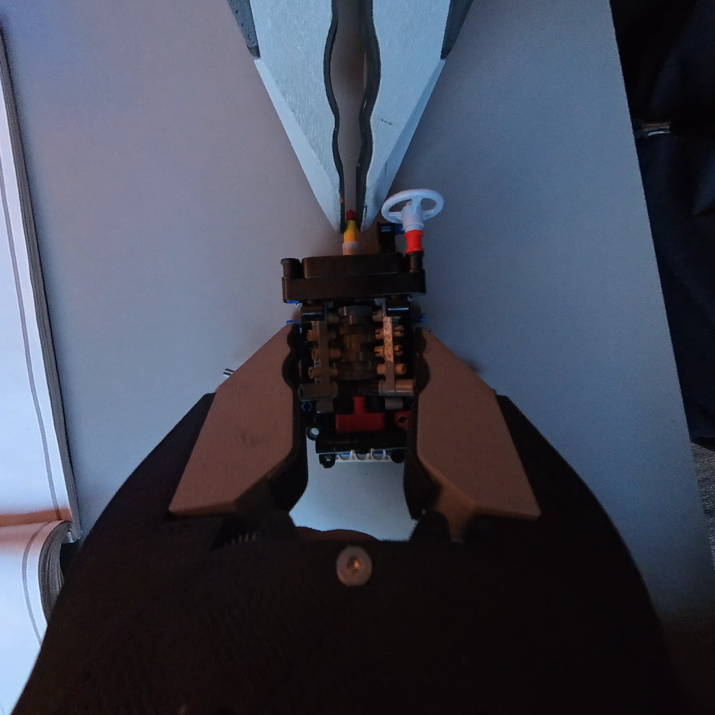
- Quick check: how far is the grey table near <155, 193> from the small toy-brick vehicle chassis near <354, 371>?
[1] 22.8 cm [2] 36.6 cm [3] 14.2 cm
- [3]
- how far away is point <116, 78> from the camera in this shot
[1] 15.5 cm [2] 9.1 cm
- [1]
- What is the direct line distance between point <200, 33> and point <232, 232>?
[1] 5.0 cm [2] 10.2 cm
- [2]
